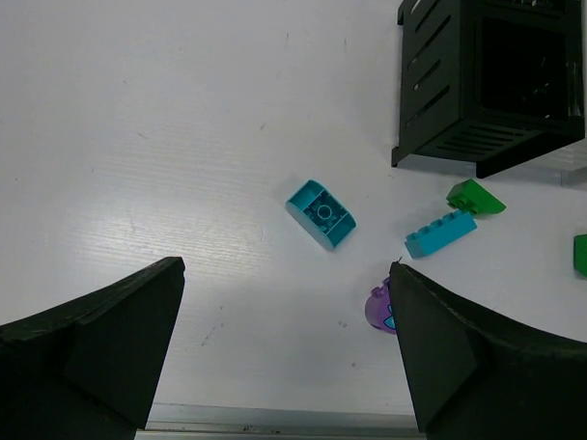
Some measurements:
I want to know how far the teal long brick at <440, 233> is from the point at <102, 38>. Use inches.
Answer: 15.2 in.
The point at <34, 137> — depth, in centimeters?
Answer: 35.6 cm.
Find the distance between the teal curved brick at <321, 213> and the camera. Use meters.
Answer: 0.354 m.
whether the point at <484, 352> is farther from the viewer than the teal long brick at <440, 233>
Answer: No.
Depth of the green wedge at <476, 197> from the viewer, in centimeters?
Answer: 37.6 cm.
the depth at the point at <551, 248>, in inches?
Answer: 16.3 in.
